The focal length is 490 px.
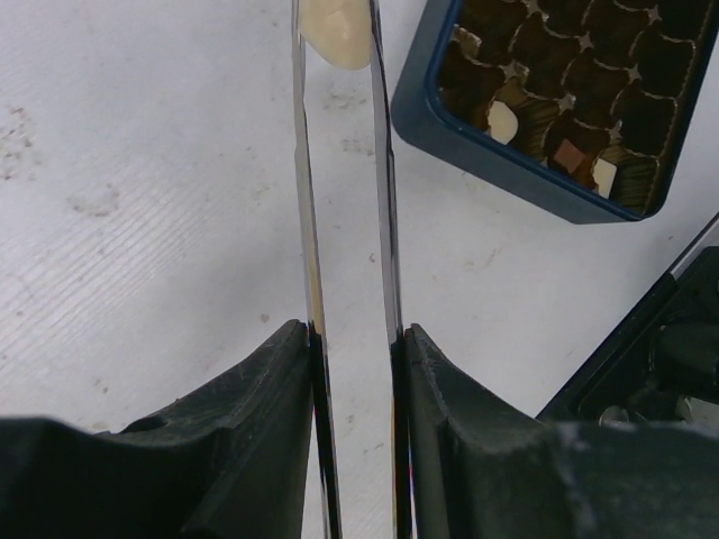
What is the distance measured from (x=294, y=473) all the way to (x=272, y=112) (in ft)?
0.781

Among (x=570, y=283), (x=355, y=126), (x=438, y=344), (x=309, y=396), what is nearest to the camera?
(x=309, y=396)

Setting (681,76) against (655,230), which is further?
(655,230)

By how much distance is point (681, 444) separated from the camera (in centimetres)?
3.1

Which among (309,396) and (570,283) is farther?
(570,283)

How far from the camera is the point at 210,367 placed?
288 millimetres

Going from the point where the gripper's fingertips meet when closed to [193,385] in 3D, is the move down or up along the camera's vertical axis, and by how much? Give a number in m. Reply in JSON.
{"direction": "down", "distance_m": 0.049}

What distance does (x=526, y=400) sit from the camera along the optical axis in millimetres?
358

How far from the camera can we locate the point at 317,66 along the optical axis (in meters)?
0.300

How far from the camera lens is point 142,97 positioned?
10.66 inches

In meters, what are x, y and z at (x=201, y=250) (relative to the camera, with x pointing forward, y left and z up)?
(0.284, 0.091, 0.011)

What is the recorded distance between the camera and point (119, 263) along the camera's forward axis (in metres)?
0.270

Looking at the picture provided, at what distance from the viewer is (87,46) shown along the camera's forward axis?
0.262m

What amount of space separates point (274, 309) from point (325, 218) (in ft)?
0.211

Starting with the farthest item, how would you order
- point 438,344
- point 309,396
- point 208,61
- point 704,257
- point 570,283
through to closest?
point 704,257, point 570,283, point 438,344, point 208,61, point 309,396

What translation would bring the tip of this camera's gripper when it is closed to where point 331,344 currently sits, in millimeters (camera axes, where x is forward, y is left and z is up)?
(161, 16, -29)

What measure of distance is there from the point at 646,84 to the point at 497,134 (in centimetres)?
12.0

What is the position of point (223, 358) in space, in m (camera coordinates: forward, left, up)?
(0.290, 0.081, -0.053)

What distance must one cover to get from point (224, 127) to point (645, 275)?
0.341 meters

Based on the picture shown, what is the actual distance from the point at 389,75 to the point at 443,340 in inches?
7.08

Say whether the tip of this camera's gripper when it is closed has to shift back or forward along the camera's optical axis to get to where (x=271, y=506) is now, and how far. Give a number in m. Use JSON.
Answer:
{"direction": "back", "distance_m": 0.067}

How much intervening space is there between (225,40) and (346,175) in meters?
0.104

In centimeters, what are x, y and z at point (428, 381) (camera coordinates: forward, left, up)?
(9.3, -1.3, -2.2)

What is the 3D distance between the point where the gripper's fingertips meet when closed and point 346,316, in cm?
16.3

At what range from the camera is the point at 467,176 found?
1.098 feet

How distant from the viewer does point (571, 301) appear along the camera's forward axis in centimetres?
36.7
